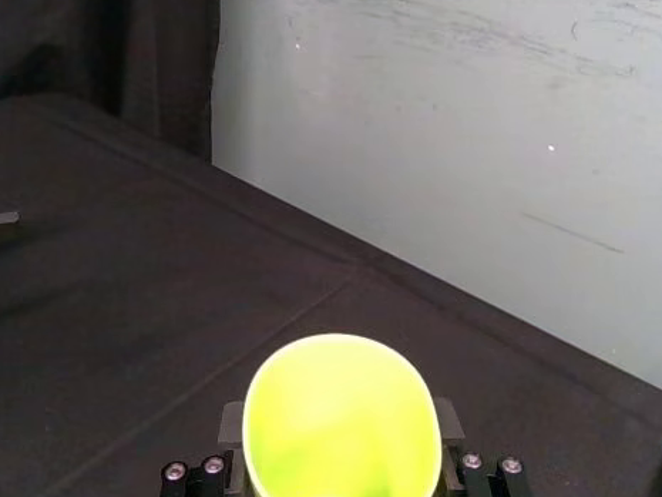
The yellow-green cup at [338, 436] has a depth from the camera of 7.2 in.
Along the camera's viewing axis, the spot at pixel [117, 382] is 14.0 in out.
In terms of distance to the camera, between the spot at pixel [575, 83] and the spot at pixel [127, 118] the larger belongs to the spot at pixel [127, 118].
From the viewpoint of this photo, the spot at pixel [118, 355] is 14.8 in away.
